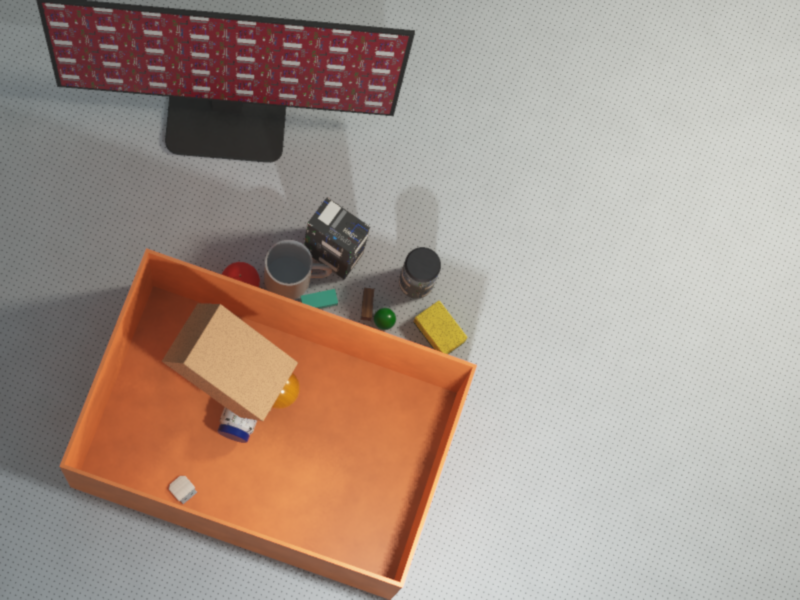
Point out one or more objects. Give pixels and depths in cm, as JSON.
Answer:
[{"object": "monitor", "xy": [225, 69], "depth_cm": 313.8}, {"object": "plug", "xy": [182, 489], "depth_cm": 317.8}]

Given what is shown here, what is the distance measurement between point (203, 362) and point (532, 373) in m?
0.66

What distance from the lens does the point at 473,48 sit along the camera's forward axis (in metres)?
3.46

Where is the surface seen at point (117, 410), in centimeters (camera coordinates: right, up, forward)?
(-50.5, -19.8, 321.0)

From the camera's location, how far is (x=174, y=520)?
312.6 cm

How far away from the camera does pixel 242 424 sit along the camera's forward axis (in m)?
3.16

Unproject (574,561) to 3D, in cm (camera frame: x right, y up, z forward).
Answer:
(31.3, -46.9, 322.1)

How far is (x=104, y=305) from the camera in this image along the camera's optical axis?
3.26 m

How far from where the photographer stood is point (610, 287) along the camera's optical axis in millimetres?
3360

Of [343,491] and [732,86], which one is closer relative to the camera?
[343,491]

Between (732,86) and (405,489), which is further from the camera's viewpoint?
(732,86)

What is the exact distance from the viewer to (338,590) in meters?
3.17

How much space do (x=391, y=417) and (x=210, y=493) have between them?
0.35m

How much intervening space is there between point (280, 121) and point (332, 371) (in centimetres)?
48.8

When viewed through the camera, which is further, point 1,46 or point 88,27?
point 1,46

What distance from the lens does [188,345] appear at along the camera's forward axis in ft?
9.82

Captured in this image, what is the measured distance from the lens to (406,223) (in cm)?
335.4

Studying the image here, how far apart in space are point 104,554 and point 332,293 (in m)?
0.62
